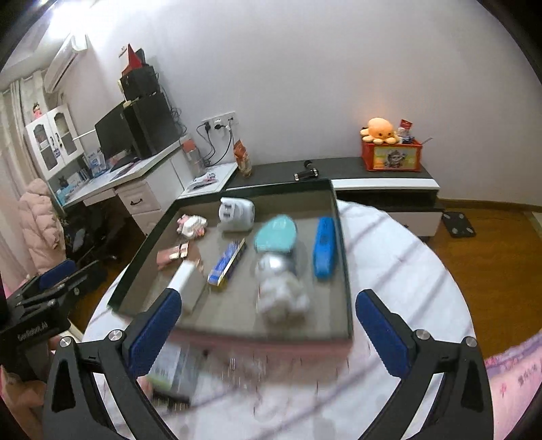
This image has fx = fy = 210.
Q: Taking the point at column 320, row 298 as the reference, how far behind it is the point at column 439, row 233 in depth? Use cm.
A: 81.7
Q: what is distance between the point at column 439, row 233 and the point at column 160, row 371
Use cm.
A: 152.7
Q: Of the point at column 321, row 84 and the point at column 160, row 371, which one is farther from the camera?
A: point at column 321, row 84
Q: From the camera's point of view, is the point at column 264, row 214 more than 19 centimetres away? Write 1 for yes and 0 for no.
A: 1
Q: What's the additional depth of the point at column 138, row 102 compared with the point at column 371, row 301? Use cm.
A: 76.1
Q: Length of the straight line joining the point at column 371, row 301 and the point at column 320, row 298? Use cm.
A: 13.3
